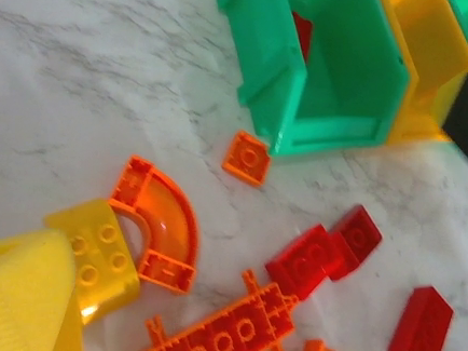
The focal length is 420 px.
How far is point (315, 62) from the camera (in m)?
0.410
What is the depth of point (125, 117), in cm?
28.3
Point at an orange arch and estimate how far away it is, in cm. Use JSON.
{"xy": [159, 215], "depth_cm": 25.8}
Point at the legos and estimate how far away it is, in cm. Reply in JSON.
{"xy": [230, 331], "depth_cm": 24.7}
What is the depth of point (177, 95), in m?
0.312
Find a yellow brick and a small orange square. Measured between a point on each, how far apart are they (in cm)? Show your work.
Yellow brick: pixel (100, 255), depth ≈ 22.3 cm
Small orange square: pixel (247, 158), depth ≈ 31.4 cm
Difference across the image ≈ 8.4 cm
Depth difference = 31.4 - 22.3 = 9.1 cm
Total distance = √(difference across the image² + depth difference²) = √(8.4² + 9.1²) = 12.4 cm
